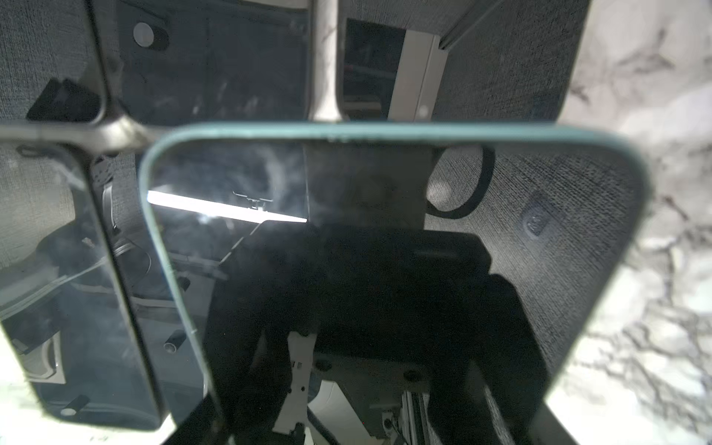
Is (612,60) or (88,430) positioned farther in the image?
(88,430)

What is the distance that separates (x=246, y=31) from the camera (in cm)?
7.8

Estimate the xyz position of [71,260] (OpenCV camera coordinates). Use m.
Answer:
(-0.118, 0.019, 0.107)

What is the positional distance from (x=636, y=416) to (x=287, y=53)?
21.7 centimetres

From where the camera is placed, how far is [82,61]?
0.084 meters

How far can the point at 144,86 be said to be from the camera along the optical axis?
85 mm

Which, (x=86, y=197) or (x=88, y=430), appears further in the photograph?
(x=88, y=430)

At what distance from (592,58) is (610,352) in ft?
0.384

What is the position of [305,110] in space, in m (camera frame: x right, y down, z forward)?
(-0.014, -0.032, 0.083)

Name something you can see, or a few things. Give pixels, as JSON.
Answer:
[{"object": "teal-edged phone", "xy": [385, 185]}]

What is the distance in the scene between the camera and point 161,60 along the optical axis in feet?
0.269

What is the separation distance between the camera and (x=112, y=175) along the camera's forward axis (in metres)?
0.100

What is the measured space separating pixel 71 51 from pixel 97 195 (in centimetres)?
4.6

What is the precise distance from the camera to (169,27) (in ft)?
0.259

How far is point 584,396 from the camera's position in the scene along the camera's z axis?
12.0 cm

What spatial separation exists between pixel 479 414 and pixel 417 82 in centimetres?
9.1

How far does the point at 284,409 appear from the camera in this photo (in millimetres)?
79

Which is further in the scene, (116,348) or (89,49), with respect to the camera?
(116,348)
